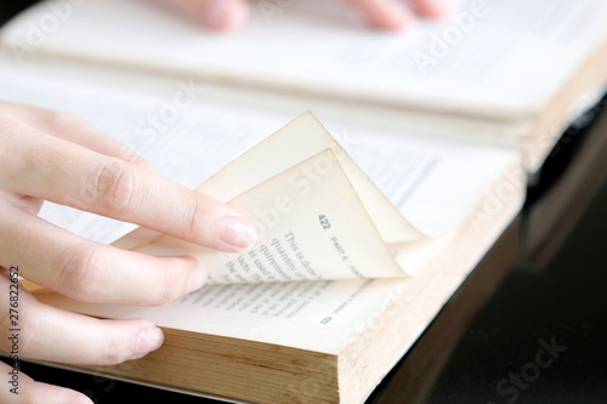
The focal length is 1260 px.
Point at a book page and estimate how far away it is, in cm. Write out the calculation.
Location: (296, 231)
Endpoints: (136, 250), (372, 223)
Apparent span = √((372 − 136)² + (250 − 223)²) = 238 px
True span ≈ 6.8 cm
Distance from the camera = focal length × true span ÷ apparent span = 1260 × 6.8 ÷ 238 = 36.0 cm
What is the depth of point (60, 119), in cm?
40.8
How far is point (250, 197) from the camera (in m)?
0.36
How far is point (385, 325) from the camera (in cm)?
35.9
